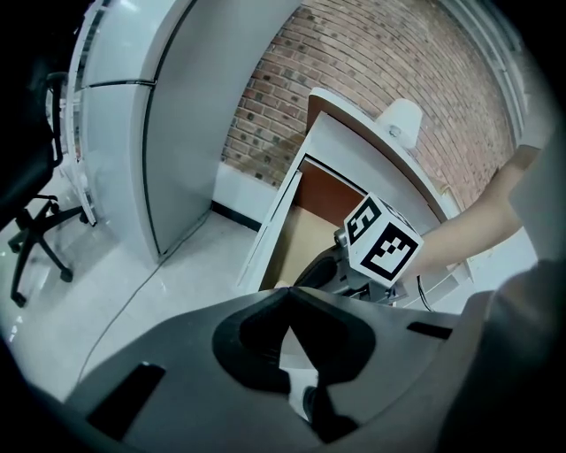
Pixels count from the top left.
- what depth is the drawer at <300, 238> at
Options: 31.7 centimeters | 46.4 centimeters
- 31.7 centimeters
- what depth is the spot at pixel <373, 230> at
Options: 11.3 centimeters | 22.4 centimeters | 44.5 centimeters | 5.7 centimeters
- 11.3 centimeters
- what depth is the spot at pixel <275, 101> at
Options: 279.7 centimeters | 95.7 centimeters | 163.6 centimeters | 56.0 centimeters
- 56.0 centimeters
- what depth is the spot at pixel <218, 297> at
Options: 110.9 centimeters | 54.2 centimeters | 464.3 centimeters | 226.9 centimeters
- 54.2 centimeters
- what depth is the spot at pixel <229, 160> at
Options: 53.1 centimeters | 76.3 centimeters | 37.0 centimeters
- 76.3 centimeters
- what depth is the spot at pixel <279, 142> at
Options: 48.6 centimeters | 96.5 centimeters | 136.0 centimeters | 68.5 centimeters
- 68.5 centimeters
